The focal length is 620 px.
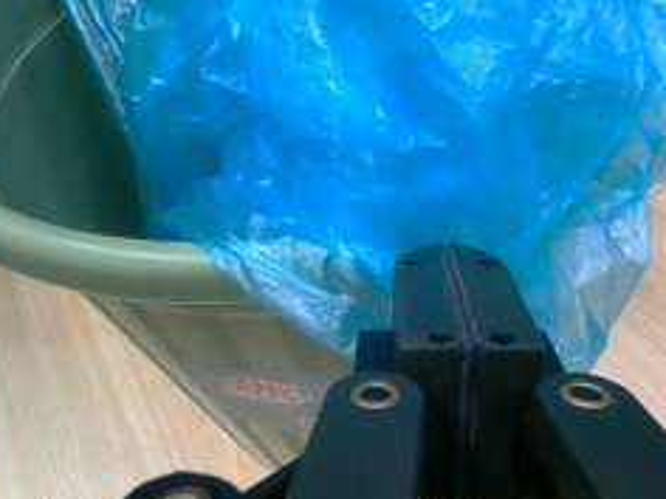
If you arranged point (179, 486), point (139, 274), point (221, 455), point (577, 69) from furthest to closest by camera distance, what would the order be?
point (221, 455) → point (577, 69) → point (139, 274) → point (179, 486)

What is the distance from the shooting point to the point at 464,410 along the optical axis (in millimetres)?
79

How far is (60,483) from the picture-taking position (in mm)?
299

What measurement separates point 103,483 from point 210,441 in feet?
0.172

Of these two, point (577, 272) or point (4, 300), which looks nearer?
point (577, 272)

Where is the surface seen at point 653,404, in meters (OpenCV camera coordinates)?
(0.154, 0.075, 0.281)

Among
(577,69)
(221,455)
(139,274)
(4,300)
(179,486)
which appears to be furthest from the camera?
(4,300)

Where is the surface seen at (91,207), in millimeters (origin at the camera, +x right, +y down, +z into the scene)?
(-93, -16, 246)

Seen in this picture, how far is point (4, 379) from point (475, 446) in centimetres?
33.1

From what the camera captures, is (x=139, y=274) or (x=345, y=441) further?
(x=139, y=274)

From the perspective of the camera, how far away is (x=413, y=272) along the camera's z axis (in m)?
0.102

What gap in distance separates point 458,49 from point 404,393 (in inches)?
3.35

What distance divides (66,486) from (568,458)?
0.296 meters

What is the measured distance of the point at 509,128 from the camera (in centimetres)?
13.2

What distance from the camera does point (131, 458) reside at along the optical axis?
0.302 meters

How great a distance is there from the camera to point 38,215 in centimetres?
20.7

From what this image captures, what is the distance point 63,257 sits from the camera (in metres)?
0.126

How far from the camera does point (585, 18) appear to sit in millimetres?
121

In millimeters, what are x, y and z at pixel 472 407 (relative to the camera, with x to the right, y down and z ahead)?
(18, 21, 79)

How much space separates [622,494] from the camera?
5.3cm

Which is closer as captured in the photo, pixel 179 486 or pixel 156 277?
pixel 179 486

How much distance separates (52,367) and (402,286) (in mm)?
303

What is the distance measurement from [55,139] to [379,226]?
160 mm
